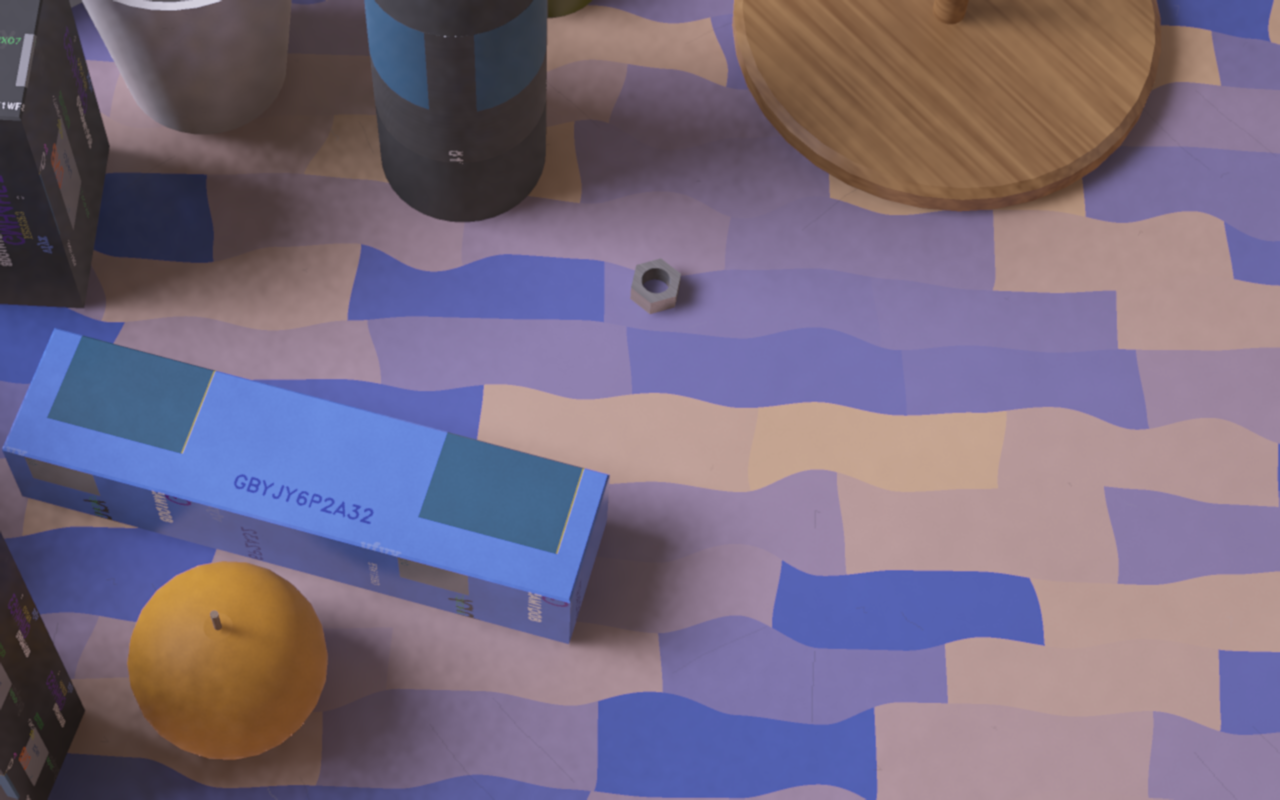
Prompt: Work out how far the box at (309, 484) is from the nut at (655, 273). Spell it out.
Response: one hundred fifty-four millimetres

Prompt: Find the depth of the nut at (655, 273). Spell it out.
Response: eight hundred eighty-two millimetres

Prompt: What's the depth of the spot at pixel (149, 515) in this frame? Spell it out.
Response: eight hundred twenty-two millimetres

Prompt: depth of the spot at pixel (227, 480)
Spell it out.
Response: eight hundred four millimetres

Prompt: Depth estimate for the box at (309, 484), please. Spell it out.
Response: eight hundred four millimetres

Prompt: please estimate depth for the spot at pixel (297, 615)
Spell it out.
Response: seven hundred seventy-three millimetres

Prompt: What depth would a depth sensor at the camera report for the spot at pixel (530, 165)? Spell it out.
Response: eight hundred eighty-four millimetres

